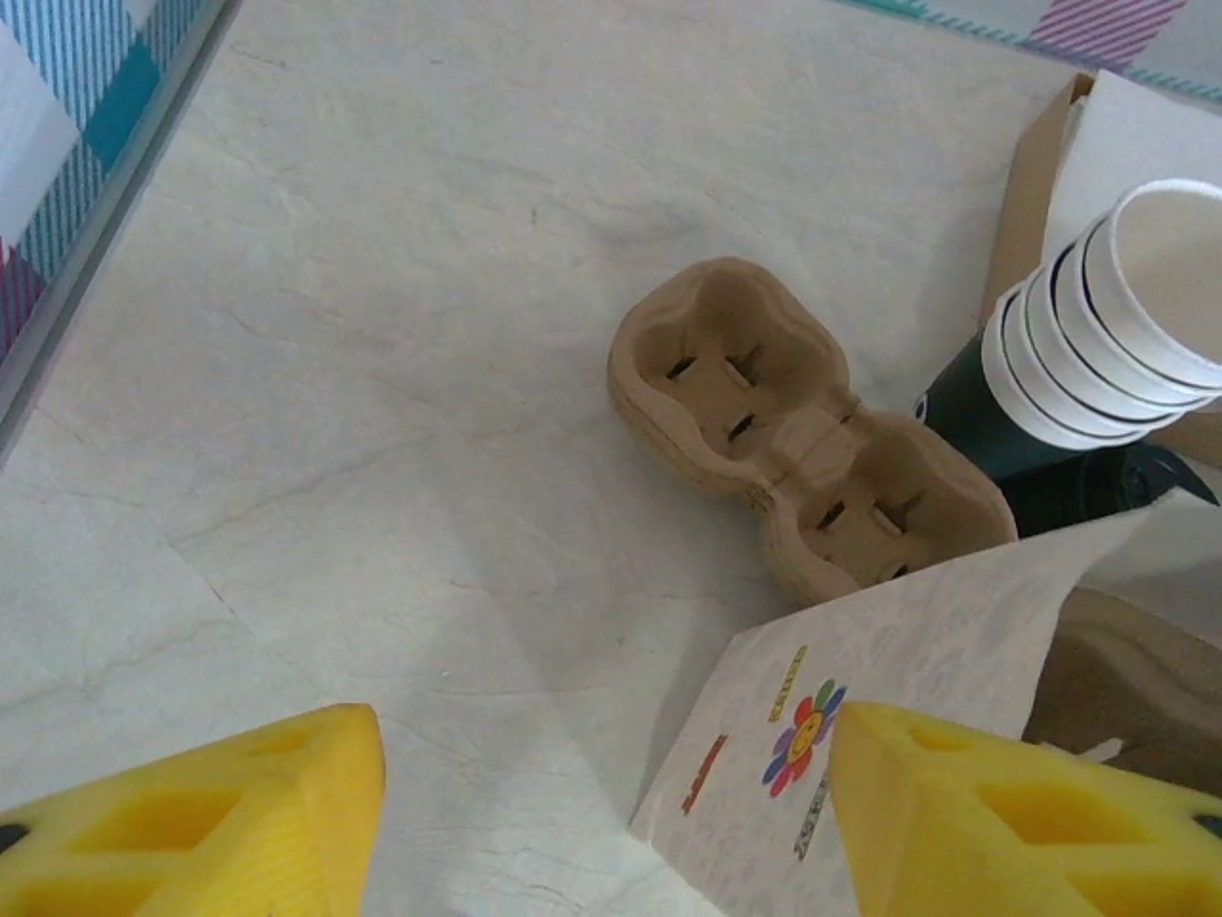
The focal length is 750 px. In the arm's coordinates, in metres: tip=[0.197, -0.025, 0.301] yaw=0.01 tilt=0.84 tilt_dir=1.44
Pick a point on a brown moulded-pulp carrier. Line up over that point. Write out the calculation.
Brown moulded-pulp carrier: pixel (812, 449)
Spot straight below the gripper: (511, 754)
Error right in the image ≈ 0.134 m
Error up in the image ≈ 0.134 m
Image right, in the arm's axes = (cos(yaw), sin(yaw)) = (cos(0.01), sin(0.01)) = (1.000, 0.010)
Image up, in the arm's axes = (-sin(yaw), cos(yaw)) = (-0.010, 1.000)
Move = error right × image right + error up × image up = 0.134 × (1.000, 0.010) + 0.134 × (-0.010, 1.000) = (0.133, 0.135) m
New position = tip + move = (0.197, -0.025) + (0.133, 0.135) = (0.330, 0.110) m
Distance to move = √(0.133² + 0.135²) = 0.190 m
Lined up before moving (within 0.02 m)? 0.190 ≥ 0.02, so no
